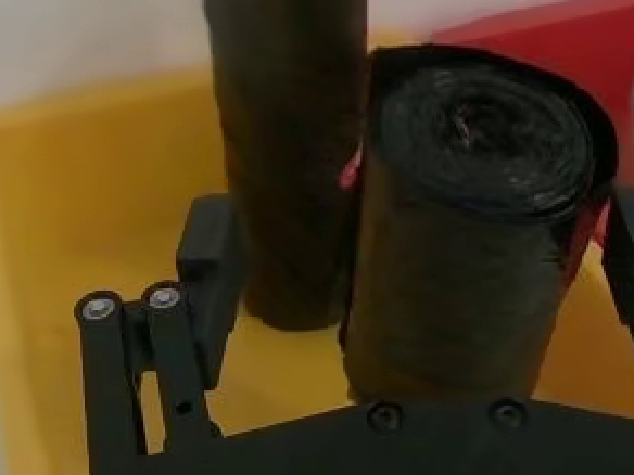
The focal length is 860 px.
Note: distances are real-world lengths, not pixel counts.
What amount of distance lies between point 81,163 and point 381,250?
7.75 inches

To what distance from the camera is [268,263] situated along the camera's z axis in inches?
12.19

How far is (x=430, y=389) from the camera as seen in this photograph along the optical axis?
0.181 meters

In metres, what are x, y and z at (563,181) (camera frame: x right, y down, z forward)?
(0.046, -0.011, 0.156)

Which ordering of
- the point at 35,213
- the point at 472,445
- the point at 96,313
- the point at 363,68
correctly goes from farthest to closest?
the point at 35,213, the point at 363,68, the point at 96,313, the point at 472,445

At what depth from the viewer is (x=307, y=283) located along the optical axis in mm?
316

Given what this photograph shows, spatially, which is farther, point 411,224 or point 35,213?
point 35,213

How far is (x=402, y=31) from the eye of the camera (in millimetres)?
366

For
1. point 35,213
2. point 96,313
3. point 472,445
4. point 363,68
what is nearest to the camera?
point 472,445

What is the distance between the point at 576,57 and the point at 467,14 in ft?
0.207

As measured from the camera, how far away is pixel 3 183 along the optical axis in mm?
321

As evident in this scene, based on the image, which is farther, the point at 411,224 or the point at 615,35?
the point at 615,35

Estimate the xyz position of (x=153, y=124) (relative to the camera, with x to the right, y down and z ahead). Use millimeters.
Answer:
(-62, -44, 332)

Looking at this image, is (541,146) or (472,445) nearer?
(472,445)

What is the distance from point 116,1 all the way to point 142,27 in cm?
1.5

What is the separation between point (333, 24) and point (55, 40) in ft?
0.379

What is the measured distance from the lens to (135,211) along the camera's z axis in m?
0.354

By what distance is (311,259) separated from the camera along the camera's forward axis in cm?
30.7

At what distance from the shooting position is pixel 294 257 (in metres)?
0.306

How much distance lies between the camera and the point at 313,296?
321 mm

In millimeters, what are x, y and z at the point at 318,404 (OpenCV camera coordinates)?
(1, 59, 312)

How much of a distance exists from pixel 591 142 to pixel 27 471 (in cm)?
15.3
